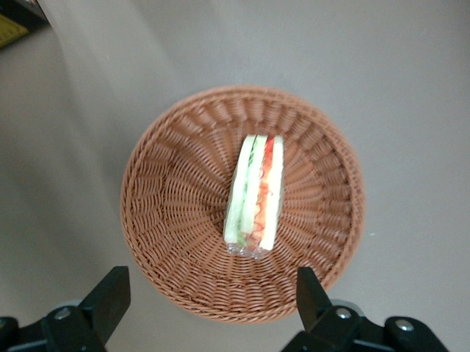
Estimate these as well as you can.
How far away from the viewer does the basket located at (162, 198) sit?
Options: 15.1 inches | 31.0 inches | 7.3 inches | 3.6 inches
15.1 inches
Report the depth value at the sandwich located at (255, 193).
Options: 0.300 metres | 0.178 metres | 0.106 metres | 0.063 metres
0.300 metres
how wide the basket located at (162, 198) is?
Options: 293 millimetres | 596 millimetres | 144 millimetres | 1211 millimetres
293 millimetres
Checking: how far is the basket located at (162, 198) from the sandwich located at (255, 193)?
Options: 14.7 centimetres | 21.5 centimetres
14.7 centimetres
